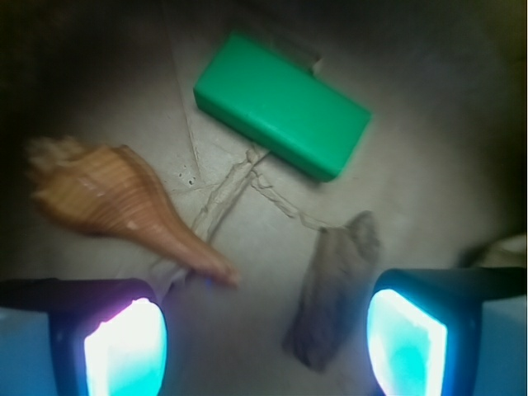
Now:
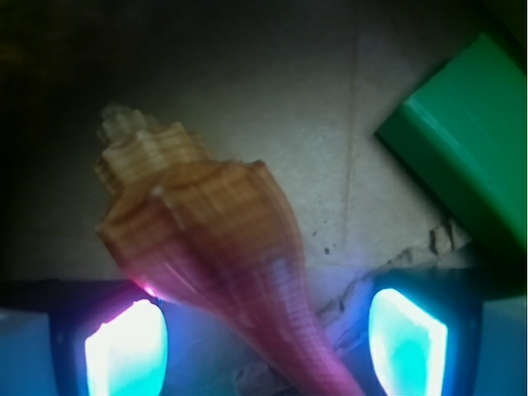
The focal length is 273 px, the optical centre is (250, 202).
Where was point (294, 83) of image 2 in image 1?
[141, 90]
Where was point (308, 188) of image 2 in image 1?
[169, 150]
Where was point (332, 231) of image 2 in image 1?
[190, 170]
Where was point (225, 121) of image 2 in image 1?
[106, 125]
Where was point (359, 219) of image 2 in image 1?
[203, 158]
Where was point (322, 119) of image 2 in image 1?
[165, 107]
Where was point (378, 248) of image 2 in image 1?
[219, 171]
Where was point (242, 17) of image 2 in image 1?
[97, 58]
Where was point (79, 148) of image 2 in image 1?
[18, 170]
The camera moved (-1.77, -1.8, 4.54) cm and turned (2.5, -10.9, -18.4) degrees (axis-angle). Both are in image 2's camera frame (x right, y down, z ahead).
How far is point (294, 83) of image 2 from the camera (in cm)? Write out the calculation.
In image 1: (141, 90)
Lens distortion: small
Without the rotation = (141, 90) rotated by (-2.5, 10.9, 18.4) degrees = (234, 89)
Disparity in x = 234 - 294 = -60 px
Pixels from centre = 234 - 250 = -16 px
Depth = (focal length · move right - pixels from centre · move ahead) / disparity = (273 · (-1.77) - (-16) · 4.54) / (-60) = (-483.21 - (-72.64)) / (-60) = -410.57 / (-60) = 6.8 cm
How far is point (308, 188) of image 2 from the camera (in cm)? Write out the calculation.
In image 1: (169, 150)
Lens distortion: small
Without the rotation = (169, 150) rotated by (-2.5, 10.9, 18.4) degrees = (240, 150)
Disparity in x = 240 - 308 = -68 px
Pixels from centre = 240 - 250 = -10 px
Depth = (focal length · move right - pixels from centre · move ahead) / disparity = (273 · (-1.77) - (-10) · 4.54) / (-68) = (-483.21 - (-45.4)) / (-68) = -437.81 / (-68) = 6.4 cm
